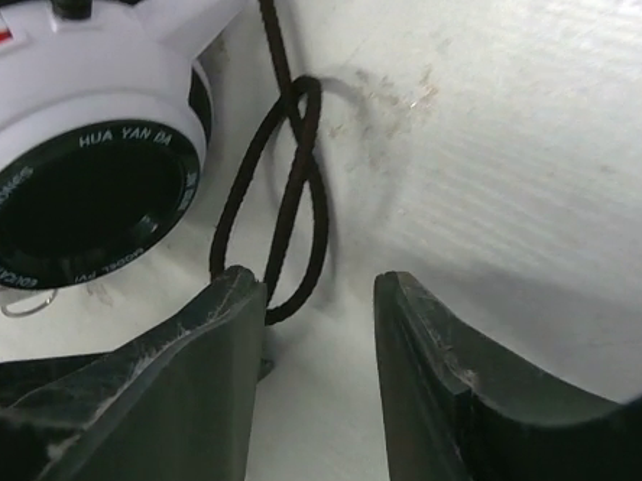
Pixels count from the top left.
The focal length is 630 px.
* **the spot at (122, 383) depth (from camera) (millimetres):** 78
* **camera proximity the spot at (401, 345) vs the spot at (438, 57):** spot at (401, 345)
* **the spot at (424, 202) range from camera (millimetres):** 168
